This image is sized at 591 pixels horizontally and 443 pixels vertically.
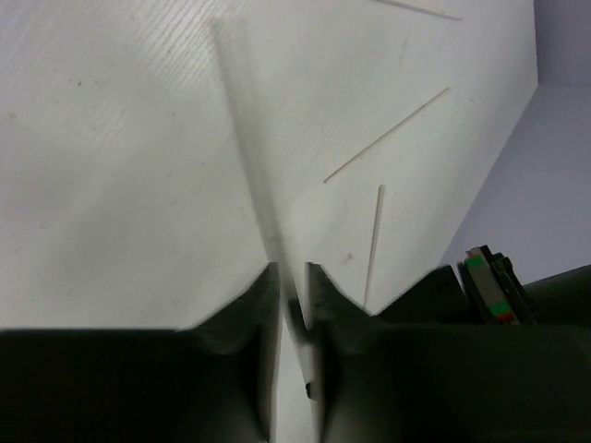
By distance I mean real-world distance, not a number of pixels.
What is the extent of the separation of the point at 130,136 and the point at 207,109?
5.4 centimetres

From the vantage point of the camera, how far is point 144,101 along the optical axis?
0.706 feet

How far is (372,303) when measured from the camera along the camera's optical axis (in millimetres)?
503

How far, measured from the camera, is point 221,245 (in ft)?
0.953

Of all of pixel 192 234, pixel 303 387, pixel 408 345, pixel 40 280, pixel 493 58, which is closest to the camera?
pixel 408 345

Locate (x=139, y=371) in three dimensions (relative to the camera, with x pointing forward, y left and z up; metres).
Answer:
(0.032, 0.013, -0.013)

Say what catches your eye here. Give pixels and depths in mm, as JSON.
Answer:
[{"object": "blurred chopstick", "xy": [241, 128], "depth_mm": 267}]

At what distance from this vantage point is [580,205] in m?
0.580

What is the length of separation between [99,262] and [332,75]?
9.17 inches

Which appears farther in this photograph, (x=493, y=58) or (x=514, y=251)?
(x=514, y=251)

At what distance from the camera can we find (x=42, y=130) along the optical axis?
18.6 centimetres

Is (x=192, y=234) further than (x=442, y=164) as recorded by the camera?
No

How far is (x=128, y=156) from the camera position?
219 millimetres

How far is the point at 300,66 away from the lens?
28.5 cm

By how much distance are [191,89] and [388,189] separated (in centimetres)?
27.1

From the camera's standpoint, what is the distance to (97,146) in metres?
0.205

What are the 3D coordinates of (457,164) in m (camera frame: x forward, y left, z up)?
(0.541, -0.247, 0.083)

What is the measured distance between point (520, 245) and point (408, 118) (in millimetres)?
350
